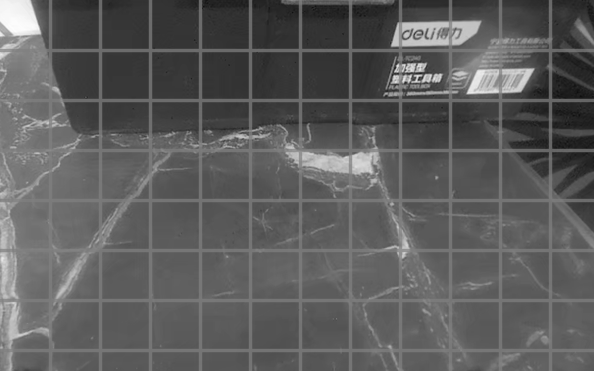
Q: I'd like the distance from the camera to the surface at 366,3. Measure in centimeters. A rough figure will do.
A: 23
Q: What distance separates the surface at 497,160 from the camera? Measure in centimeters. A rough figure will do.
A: 32
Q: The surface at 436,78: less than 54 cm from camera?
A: yep
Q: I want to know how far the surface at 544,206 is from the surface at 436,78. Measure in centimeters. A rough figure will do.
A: 10
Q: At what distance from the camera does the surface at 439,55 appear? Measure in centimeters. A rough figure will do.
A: 28
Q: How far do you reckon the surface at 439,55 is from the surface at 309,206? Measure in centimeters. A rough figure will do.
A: 12
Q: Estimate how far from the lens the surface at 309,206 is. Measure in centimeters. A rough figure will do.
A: 27
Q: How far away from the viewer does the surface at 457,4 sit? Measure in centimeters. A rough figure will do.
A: 26
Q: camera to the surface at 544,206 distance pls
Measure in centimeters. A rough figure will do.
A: 30
